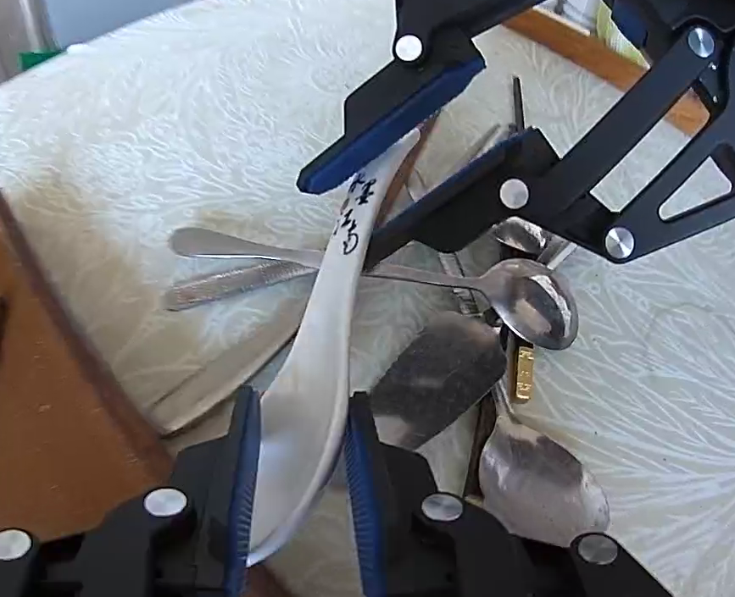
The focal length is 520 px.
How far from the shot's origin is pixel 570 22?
0.37 meters

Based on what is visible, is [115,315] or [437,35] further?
[115,315]

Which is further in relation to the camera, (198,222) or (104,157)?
(104,157)

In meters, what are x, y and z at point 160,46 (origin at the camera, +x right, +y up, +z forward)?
(-0.150, 0.189, 0.333)

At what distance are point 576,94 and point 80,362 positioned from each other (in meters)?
0.36

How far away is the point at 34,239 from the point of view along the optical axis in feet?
0.70

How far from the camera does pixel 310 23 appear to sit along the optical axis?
0.37 metres

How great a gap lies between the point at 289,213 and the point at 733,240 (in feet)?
0.89

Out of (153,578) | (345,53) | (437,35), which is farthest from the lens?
(345,53)

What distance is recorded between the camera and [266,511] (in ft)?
0.36

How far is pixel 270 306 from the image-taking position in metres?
0.21

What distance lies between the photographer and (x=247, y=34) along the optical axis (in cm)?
34.9

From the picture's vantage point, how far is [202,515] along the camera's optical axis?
3.00 inches

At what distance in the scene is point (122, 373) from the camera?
18.1 cm

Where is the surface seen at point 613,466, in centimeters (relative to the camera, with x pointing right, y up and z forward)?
(9.7, -6.5, 18.0)

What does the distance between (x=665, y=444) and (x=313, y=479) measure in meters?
0.16

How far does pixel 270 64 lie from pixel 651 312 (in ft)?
0.91

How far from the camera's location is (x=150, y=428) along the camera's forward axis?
0.475ft

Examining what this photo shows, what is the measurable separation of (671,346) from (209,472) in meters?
0.22

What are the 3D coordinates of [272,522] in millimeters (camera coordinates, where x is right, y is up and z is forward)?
(-20, -50, 107)

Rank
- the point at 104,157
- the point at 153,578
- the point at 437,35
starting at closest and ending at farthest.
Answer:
the point at 153,578 < the point at 437,35 < the point at 104,157

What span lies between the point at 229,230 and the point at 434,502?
17.7 centimetres

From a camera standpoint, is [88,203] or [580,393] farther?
[88,203]
